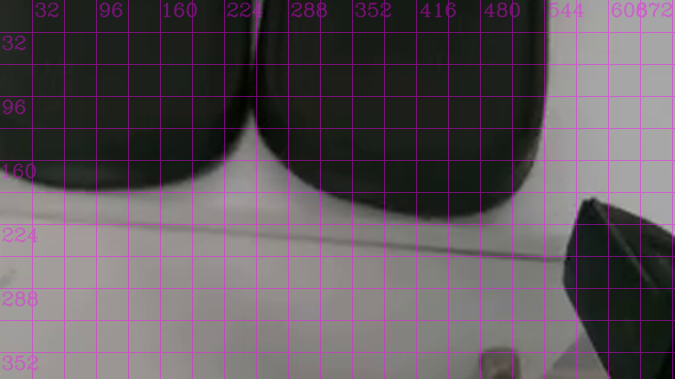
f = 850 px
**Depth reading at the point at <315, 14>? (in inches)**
It's 10.0 inches away.

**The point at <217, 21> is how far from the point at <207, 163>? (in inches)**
They're about 1.7 inches apart.

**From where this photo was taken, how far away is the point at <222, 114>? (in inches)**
Depth: 9.2 inches.

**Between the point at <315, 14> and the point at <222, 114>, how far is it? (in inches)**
My estimate is 1.7 inches.

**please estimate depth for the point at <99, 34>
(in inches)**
About 9.4 inches.

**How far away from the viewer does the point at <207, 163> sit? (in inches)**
Depth: 9.2 inches.

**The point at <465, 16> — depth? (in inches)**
That's 10.2 inches.

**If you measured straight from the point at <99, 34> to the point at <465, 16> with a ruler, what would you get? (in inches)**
Approximately 4.2 inches.

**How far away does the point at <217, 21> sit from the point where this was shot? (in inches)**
It's 9.7 inches away.

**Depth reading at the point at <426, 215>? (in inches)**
Roughly 9.3 inches.

